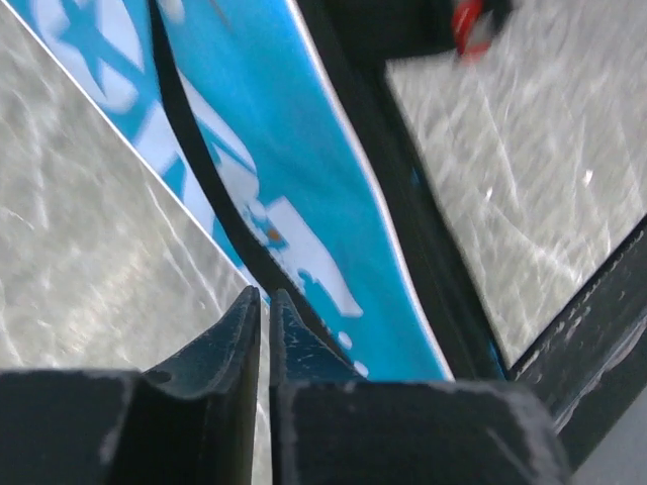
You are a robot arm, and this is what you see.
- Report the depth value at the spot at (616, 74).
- around 43.2 cm
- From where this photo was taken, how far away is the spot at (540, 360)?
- around 42.5 cm
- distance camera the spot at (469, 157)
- around 39.2 cm
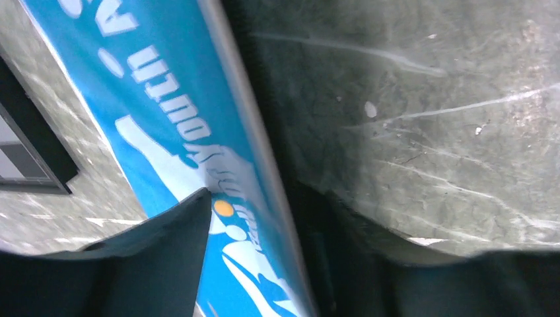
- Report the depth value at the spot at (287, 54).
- around 13.2 cm
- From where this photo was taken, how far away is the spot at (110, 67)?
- around 13.0 cm
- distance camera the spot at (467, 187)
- around 13.9 cm
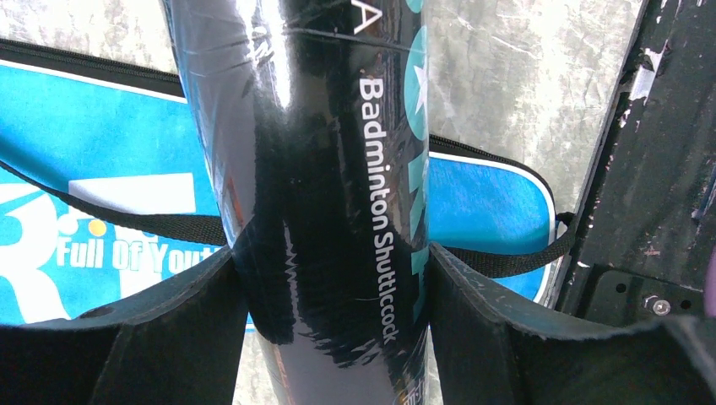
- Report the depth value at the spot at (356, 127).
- around 8.2 cm
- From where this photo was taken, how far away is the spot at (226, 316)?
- around 11.2 cm
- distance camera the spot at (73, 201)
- around 22.5 cm
